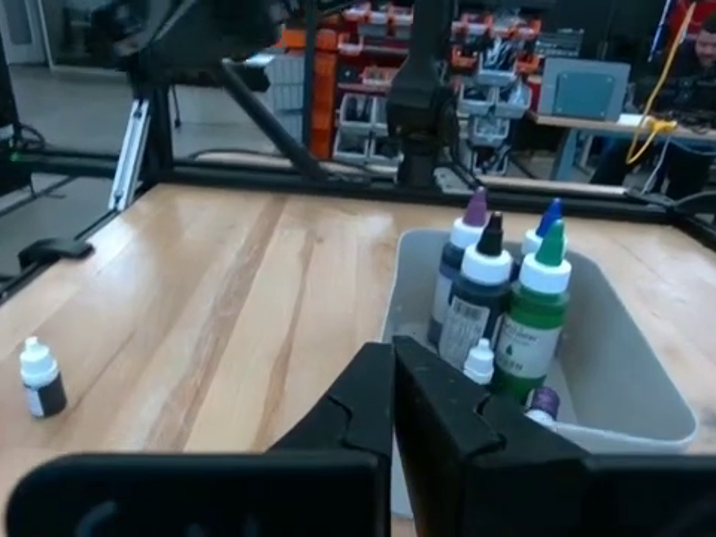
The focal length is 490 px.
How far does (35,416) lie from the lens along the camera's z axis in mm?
272

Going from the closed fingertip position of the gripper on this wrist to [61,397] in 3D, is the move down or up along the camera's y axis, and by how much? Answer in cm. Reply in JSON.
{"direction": "down", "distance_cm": 5.6}

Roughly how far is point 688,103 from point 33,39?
497.4cm

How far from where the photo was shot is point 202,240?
50.6 cm

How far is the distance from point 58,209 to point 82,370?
2.73m

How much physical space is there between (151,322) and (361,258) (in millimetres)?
216

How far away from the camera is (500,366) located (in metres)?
0.31

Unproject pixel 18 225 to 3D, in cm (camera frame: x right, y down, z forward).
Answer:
(-169.3, -21.2, 235.4)

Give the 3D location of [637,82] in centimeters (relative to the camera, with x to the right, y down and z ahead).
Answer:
(124.1, -82.5, 217.8)

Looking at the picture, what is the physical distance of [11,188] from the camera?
272.0cm

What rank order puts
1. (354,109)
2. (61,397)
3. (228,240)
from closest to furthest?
(61,397)
(228,240)
(354,109)

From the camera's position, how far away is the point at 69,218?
2.49 m

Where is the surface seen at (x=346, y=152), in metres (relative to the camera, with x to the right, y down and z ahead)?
(-0.053, -0.532, 2.240)

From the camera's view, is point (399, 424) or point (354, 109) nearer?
point (399, 424)

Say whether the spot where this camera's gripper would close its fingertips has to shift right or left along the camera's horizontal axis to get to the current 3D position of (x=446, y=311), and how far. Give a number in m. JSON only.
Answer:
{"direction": "right", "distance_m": 0.049}

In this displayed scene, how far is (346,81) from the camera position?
7.192ft

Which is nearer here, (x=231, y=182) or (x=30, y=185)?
(x=231, y=182)

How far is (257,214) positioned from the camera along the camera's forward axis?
23.03 inches

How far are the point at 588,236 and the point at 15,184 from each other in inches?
125.52

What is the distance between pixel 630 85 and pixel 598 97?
184 millimetres

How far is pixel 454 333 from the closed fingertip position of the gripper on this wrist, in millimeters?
206

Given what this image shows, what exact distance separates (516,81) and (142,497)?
232.5 centimetres

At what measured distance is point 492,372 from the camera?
0.31 metres

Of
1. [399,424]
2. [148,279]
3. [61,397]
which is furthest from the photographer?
[148,279]

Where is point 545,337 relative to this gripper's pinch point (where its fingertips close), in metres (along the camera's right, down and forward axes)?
(0.103, 0.022, 0.181)

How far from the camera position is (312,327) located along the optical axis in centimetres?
38.2
